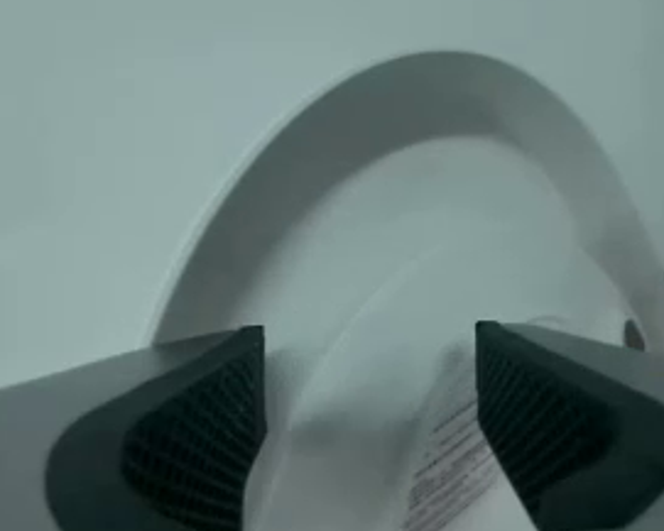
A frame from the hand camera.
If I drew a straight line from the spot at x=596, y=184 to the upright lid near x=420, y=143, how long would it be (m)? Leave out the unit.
0.135
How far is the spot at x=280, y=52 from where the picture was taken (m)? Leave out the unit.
0.171
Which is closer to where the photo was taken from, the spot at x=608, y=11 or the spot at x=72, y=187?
spot at x=72, y=187
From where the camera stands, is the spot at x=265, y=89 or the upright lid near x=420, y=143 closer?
upright lid near x=420, y=143
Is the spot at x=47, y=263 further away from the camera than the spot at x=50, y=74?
yes
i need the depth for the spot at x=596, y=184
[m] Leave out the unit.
0.194
